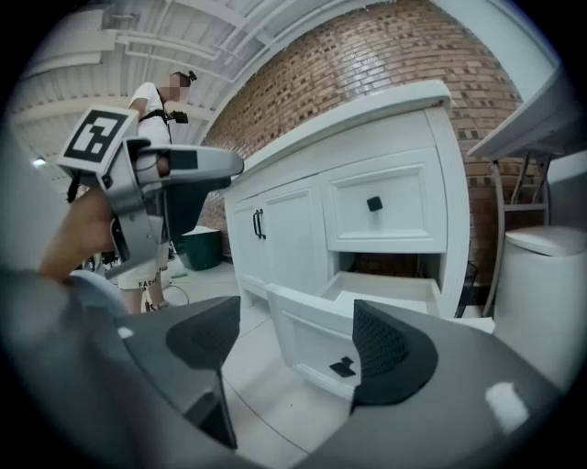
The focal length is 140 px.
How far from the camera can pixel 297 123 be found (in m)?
0.835

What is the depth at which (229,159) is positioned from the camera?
119 mm

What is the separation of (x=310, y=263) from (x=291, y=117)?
1.050 meters

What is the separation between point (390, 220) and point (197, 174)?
13.54 inches

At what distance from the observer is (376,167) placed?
26.6 centimetres

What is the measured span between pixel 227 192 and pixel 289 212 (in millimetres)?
451

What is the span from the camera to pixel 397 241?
0.874 ft

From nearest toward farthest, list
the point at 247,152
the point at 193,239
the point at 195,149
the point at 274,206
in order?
the point at 195,149
the point at 274,206
the point at 247,152
the point at 193,239

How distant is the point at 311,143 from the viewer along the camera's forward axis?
347 millimetres

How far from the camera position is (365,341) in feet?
0.211

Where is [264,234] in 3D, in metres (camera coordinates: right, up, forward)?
(-0.124, -0.008, 0.551)

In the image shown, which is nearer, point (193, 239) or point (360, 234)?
point (360, 234)

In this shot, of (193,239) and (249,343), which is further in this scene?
(193,239)

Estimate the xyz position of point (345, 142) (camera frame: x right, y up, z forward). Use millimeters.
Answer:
(124, 225, 297)

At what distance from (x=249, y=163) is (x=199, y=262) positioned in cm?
165.3

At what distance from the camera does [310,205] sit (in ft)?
1.295

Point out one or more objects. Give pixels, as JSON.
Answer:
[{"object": "black knob", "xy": [342, 367]}]

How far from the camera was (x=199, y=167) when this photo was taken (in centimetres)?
10.0
